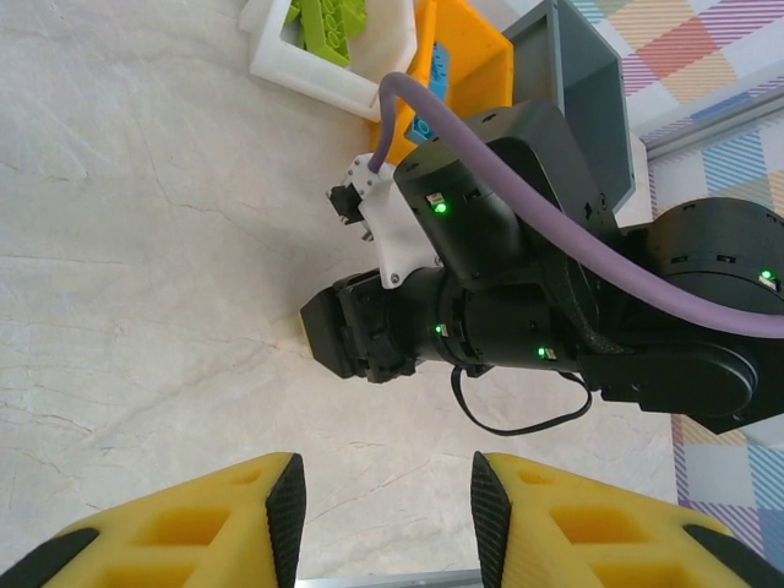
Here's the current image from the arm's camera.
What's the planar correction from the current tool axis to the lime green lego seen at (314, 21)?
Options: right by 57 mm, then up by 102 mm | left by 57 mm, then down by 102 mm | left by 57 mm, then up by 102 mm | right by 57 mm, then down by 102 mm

left by 57 mm, then up by 102 mm

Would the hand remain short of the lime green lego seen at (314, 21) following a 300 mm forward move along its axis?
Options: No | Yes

Yes

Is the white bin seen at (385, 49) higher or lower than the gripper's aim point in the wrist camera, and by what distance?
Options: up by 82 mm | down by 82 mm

up by 82 mm

